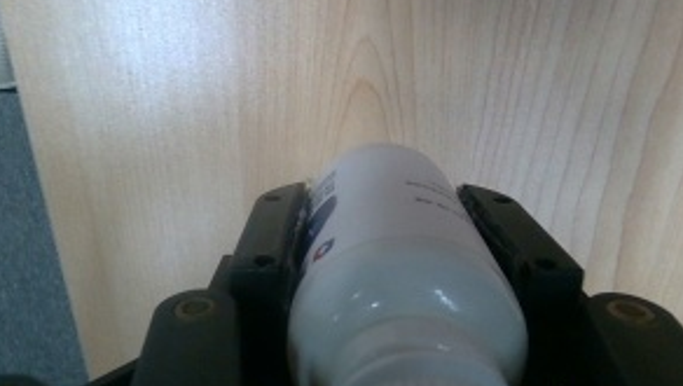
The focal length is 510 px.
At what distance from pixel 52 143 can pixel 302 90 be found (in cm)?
9.7

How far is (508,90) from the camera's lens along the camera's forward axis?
0.625 feet

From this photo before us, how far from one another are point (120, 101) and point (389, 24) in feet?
0.331

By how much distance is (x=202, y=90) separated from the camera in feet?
0.606

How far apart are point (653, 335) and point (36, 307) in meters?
1.030

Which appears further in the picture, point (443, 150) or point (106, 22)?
point (443, 150)

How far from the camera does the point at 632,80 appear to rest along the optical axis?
0.191m

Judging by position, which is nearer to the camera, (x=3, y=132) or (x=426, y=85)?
(x=426, y=85)

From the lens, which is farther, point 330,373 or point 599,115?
point 599,115

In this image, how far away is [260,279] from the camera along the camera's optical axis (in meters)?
0.074

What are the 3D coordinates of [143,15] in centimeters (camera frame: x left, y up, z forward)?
(6.8, 6.1, 17.3)

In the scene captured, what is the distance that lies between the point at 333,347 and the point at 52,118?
0.167 m

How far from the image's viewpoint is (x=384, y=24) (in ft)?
0.587

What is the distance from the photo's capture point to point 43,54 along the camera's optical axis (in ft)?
0.579

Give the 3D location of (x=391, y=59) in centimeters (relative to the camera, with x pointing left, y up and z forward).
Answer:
(-1.8, 4.8, 18.4)

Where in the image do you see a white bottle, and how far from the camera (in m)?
(398, 265), 0.067 m

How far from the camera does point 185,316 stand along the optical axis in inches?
2.73

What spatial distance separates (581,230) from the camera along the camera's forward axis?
216 millimetres
